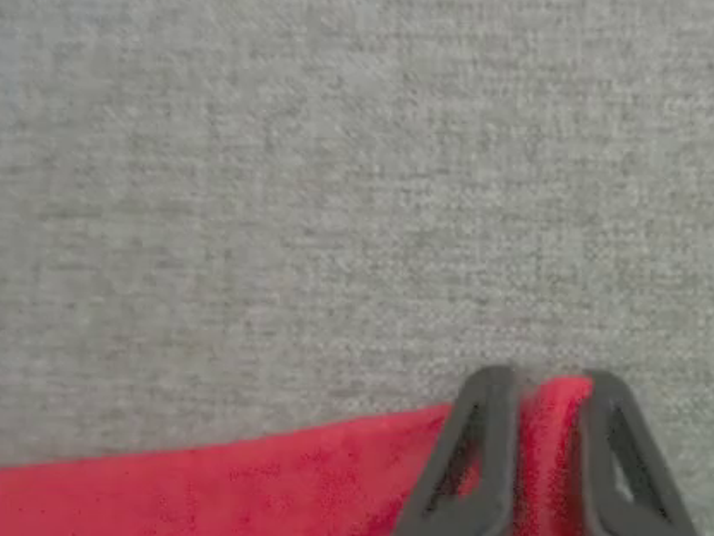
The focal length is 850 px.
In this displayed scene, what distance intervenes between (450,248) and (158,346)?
0.124 ft

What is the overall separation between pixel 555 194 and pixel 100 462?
0.208 feet

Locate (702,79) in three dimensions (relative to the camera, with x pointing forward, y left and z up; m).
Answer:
(0.103, -0.044, 0.024)

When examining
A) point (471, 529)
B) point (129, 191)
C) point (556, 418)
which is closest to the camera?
point (471, 529)

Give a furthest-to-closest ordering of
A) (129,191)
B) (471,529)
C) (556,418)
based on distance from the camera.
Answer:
1. (129,191)
2. (556,418)
3. (471,529)

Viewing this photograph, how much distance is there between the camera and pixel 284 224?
0.111 m

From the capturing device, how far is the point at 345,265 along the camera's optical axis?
4.24 inches

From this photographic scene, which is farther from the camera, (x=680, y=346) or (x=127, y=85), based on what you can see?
(x=127, y=85)

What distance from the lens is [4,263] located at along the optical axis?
0.118m

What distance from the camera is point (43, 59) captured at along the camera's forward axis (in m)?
0.124

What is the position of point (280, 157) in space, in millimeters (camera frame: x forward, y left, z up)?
(113, 9, 14)

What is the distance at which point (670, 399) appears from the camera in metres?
0.095

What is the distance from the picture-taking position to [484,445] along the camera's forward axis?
8.4 cm

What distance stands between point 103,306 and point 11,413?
1.7 cm

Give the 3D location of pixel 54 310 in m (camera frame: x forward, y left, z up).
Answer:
(0.115, 0.037, -0.005)

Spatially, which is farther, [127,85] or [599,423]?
[127,85]

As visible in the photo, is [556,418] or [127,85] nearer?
[556,418]

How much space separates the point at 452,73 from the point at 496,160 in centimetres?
1.3

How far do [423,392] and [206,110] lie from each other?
47mm

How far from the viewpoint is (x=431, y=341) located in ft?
0.339

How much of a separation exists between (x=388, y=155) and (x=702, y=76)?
0.135 feet

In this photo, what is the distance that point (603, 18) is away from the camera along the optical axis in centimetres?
10.8

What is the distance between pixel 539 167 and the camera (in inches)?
4.14
